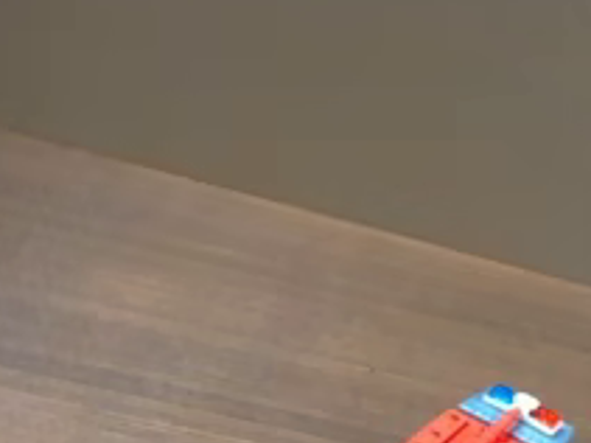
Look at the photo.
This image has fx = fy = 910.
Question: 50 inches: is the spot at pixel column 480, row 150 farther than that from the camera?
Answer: nope

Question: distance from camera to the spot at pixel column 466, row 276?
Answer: 23.2 inches

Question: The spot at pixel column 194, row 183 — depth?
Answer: 25.9 inches

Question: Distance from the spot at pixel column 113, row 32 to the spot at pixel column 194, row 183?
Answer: 4.3 inches

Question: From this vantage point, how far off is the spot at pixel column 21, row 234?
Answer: 21.7 inches

